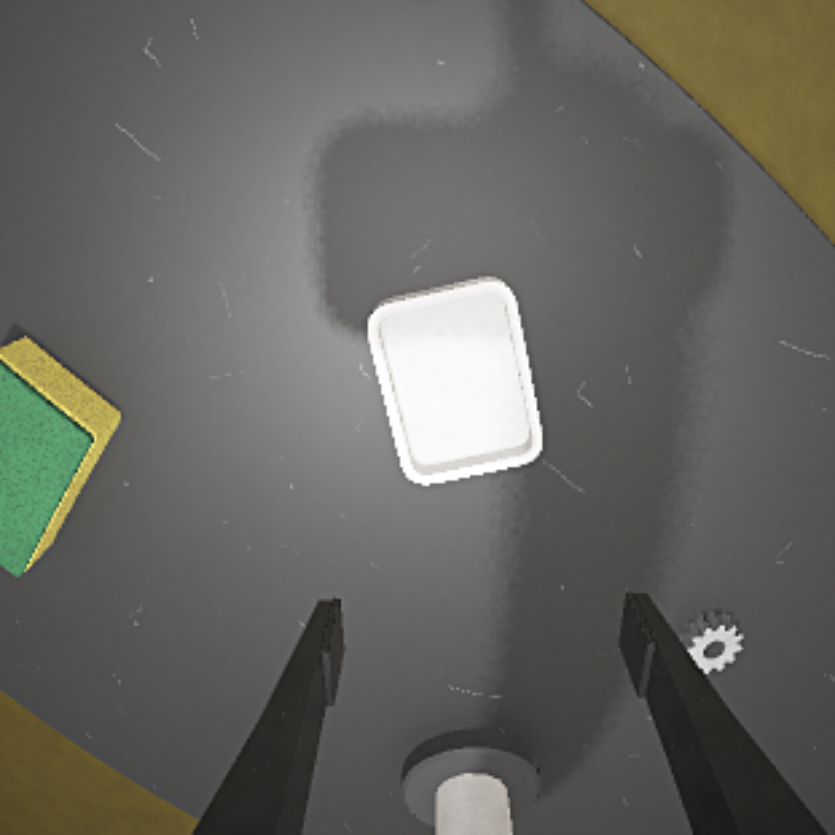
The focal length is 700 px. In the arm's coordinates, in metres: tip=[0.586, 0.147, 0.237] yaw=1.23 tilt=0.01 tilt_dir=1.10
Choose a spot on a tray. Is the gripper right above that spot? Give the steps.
Tray: pixel (455, 379)
Spot straight below the gripper: (456, 382)
Gap right in the picture ≈ 0.000 m
Gap up in the picture ≈ 0.001 m
Picture right, in the arm's axes = (cos(yaw), sin(yaw)) = (cos(1.23), sin(1.23)) = (0.334, 0.942)
Picture up, in the arm's axes = (-sin(yaw), cos(yaw)) = (-0.942, 0.334)
Move = gap right × picture right + gap up × picture up = 0.000 × (0.334, 0.942) + 0.001 × (-0.942, 0.334) = (-0.001, 0.000) m
Target = tip + move = (0.586, 0.147) + (-0.001, 0.000) = (0.585, 0.147) m
Distance to move = √((-0.001)² + 0.000²) = 0.001 m
Lined up (within 0.02 m)? 0.001 < 0.02, so yes
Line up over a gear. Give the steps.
Gear: pixel (715, 632)
Spot straight below the gripper: (456, 382)
Gap right in the picture ≈ 0.150 m
Gap up in the picture ≈ -0.151 m
Picture right, in the arm's axes = (cos(yaw), sin(yaw)) = (cos(1.23), sin(1.23)) = (0.334, 0.942)
Picture up, in the arm's axes = (-sin(yaw), cos(yaw)) = (-0.942, 0.334)
Move = gap right × picture right + gap up × picture up = 0.150 × (0.334, 0.942) + (-0.151) × (-0.942, 0.334) = (0.192, 0.091) m
Target = tip + move = (0.586, 0.147) + (0.192, 0.091) = (0.778, 0.238) m
Distance to move = √(0.192² + 0.091²) = 0.212 m
Lined up to begin with (within 0.02 m)? 0.212 ≥ 0.02, so no
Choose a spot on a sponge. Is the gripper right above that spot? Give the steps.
Sponge: pixel (20, 455)
Spot straight below the gripper: (456, 382)
Gap right in the picture ≈ -0.218 m
Gap up in the picture ≈ -0.029 m
Picture right, in the arm's axes = (cos(yaw), sin(yaw)) = (cos(1.23), sin(1.23)) = (0.334, 0.942)
Picture up, in the arm's axes = (-sin(yaw), cos(yaw)) = (-0.942, 0.334)
Move = gap right × picture right + gap up × picture up = -0.218 × (0.334, 0.942) + (-0.029) × (-0.942, 0.334) = (-0.045, -0.215) m
Target = tip + move = (0.586, 0.147) + (-0.045, -0.215) = (0.541, -0.068) m
Distance to move = √((-0.045)² + (-0.215)²) = 0.220 m
Lined up (within 0.02 m)? 0.220 ≥ 0.02, so no
